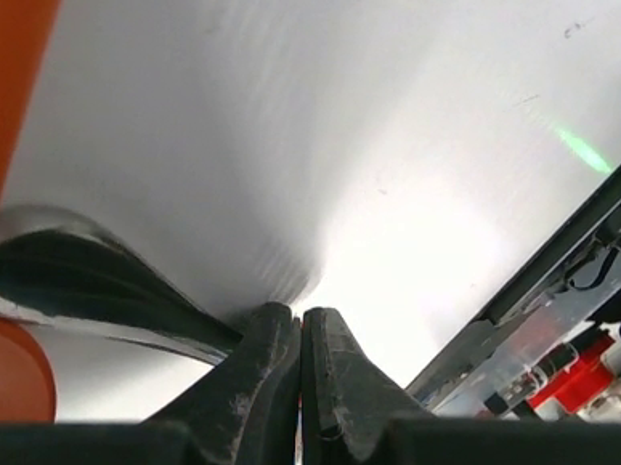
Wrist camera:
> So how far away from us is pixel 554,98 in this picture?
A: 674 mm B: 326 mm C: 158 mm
C
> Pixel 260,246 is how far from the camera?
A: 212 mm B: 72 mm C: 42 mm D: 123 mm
D
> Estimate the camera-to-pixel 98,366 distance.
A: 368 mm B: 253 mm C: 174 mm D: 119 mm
D
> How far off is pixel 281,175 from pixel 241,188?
8 mm
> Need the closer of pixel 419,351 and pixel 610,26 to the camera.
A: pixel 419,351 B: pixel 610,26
B
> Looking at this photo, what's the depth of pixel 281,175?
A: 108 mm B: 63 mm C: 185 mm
A
